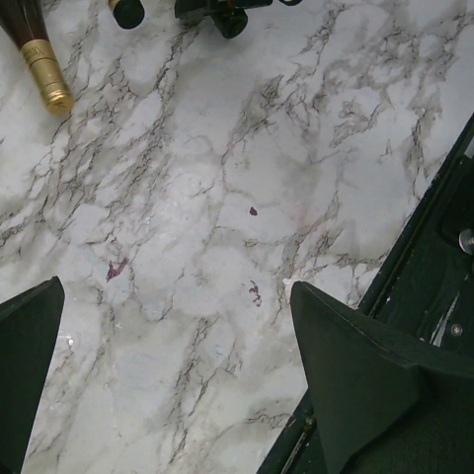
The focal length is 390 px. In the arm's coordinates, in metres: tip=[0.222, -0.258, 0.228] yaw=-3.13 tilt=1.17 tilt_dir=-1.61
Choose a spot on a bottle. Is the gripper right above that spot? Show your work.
Bottle: at (20, 19)
Spot straight below the gripper: (156, 330)
Offset right in the picture: about -0.135 m
Offset up in the picture: about 0.275 m
Picture right, in the arm's axes = (cos(yaw), sin(yaw)) = (cos(-3.13), sin(-3.13)) = (-1.000, -0.012)
Picture up, in the arm's axes = (-sin(yaw), cos(yaw)) = (0.012, -1.000)
Move = offset right * picture right + offset up * picture up = -0.135 * (-1.000, -0.012) + 0.275 * (0.012, -1.000) = (0.138, -0.273) m
Target = tip + move = (0.222, -0.258) + (0.138, -0.273) = (0.360, -0.531) m
Distance to move = sqrt(0.138^2 + (-0.273)^2) = 0.306 m
Lined up (within 0.02 m)? 0.306 >= 0.02, so no
